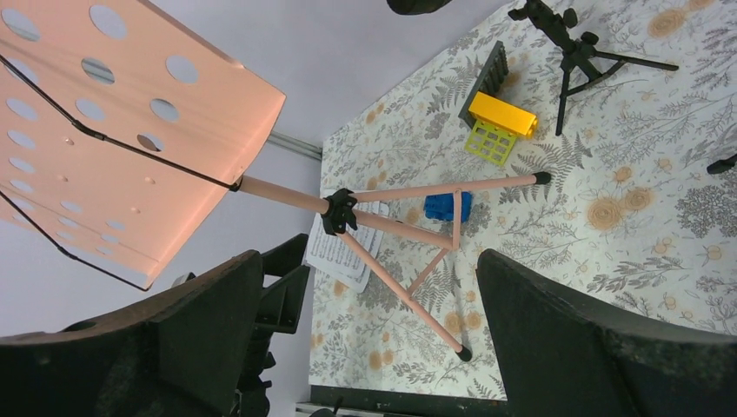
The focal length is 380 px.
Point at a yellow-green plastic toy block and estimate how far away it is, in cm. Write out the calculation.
Location: (489, 143)
Opposite edges: (471, 133), (510, 151)
Span in pixels = √((510 - 471)² + (151 - 133)²) = 43 px
Physical span ≈ 7.3 cm
Distance = focal length · physical span / span in pixels = 380 · 7.3 / 43 = 64.5 cm
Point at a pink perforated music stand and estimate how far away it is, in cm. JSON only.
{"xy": [131, 145], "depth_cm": 29.4}
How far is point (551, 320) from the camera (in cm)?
8.8
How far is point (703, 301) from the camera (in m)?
0.397
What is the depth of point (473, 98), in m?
0.585
